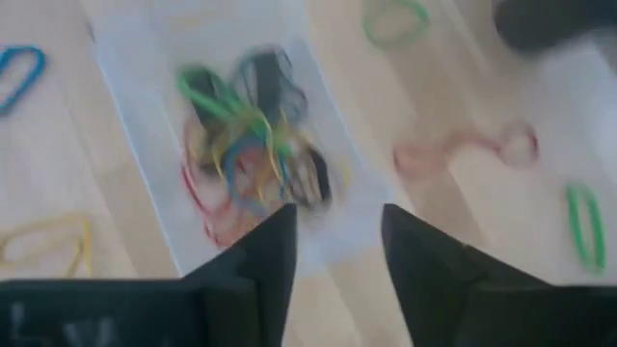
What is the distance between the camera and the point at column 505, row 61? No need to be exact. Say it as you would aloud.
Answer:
Three hundred eleven millimetres.
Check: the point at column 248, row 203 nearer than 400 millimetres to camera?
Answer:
Yes.
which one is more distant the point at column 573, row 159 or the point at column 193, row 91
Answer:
The point at column 573, row 159.
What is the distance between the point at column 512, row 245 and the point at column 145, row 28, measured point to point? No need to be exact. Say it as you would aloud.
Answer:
Three hundred eighty-eight millimetres.
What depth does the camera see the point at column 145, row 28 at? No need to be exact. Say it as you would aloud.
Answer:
Two hundred eighty-one millimetres.
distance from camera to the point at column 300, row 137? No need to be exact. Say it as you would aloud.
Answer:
Two hundred seventy-six millimetres.
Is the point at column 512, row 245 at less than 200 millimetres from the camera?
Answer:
No.
